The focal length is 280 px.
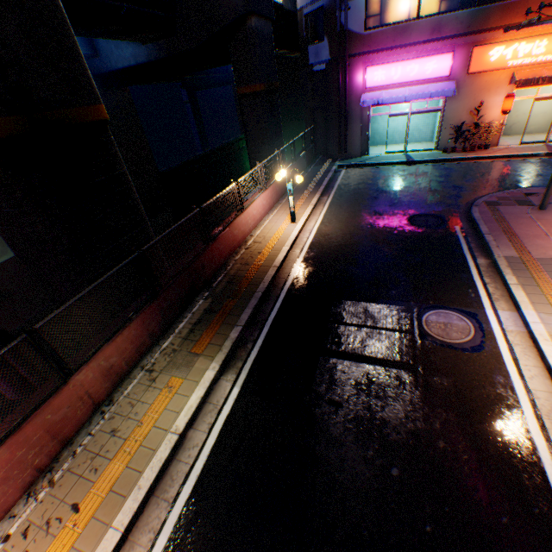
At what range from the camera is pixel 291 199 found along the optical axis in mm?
11250

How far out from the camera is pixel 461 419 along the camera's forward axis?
4.72m

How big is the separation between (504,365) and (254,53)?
55.1 feet

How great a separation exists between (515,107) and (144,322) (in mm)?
24889

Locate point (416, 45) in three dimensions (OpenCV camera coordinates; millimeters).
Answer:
(7780, -12807, 15320)

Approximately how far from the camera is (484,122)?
53.9 ft

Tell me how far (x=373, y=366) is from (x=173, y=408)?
413 cm

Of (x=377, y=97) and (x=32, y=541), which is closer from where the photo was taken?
(x=32, y=541)

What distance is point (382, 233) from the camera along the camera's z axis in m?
10.5

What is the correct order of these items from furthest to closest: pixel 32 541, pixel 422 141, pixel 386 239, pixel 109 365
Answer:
1. pixel 422 141
2. pixel 386 239
3. pixel 109 365
4. pixel 32 541

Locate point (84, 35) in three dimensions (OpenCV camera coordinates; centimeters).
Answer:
(-833, -1042, 1198)

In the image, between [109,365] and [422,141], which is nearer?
[109,365]

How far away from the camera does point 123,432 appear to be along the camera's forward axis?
5.14 metres

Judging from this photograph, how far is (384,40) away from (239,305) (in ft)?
58.2

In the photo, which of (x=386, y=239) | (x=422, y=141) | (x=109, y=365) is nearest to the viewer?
(x=109, y=365)

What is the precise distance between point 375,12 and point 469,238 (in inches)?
589

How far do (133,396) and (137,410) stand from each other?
0.39 metres

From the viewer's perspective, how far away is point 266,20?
14.8m

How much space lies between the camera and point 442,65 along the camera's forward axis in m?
15.5

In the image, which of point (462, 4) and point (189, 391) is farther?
point (462, 4)

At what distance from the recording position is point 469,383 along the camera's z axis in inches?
206

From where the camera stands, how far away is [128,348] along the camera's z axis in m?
6.14

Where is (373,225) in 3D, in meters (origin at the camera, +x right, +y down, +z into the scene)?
(3.90, -2.03, 11.10)
